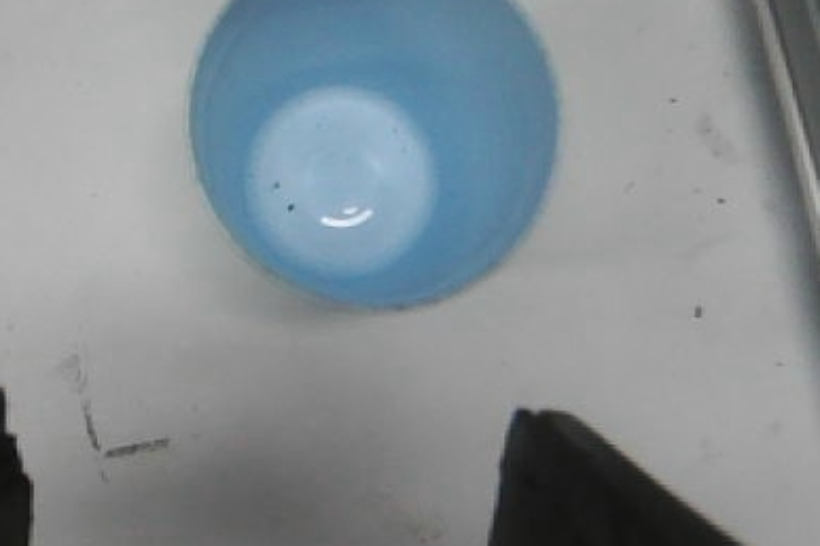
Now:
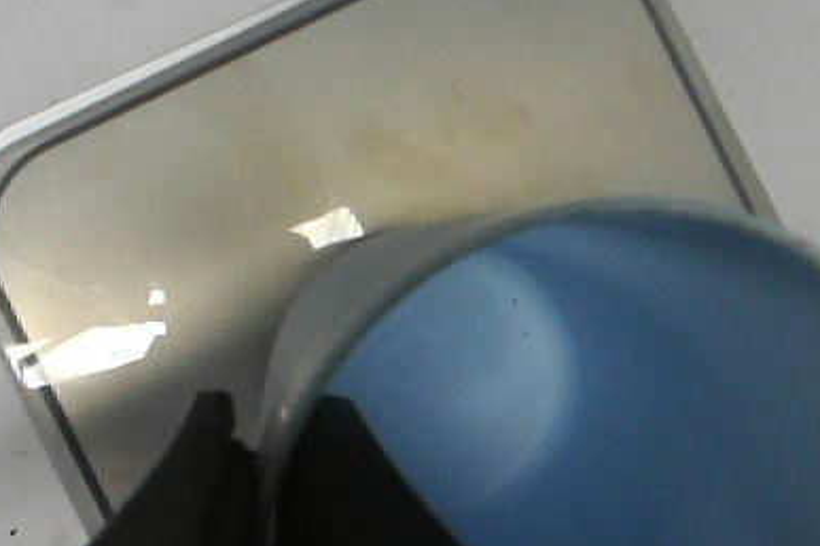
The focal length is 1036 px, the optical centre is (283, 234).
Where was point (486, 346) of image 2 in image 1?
out of view
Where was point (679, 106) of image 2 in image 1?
out of view
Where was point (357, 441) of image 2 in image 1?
on the gripper
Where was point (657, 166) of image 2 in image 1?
out of view
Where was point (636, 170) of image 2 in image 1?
out of view
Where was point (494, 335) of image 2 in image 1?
out of view
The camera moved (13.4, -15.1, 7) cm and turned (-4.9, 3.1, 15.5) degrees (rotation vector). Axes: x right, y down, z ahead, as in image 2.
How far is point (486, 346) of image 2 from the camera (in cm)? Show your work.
Match in image 1: out of view, so can't triangulate
Estimated depth ≈ 19.0 cm
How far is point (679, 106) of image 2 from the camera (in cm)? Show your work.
Match in image 1: out of view, so can't triangulate
Estimated depth ≈ 19.8 cm
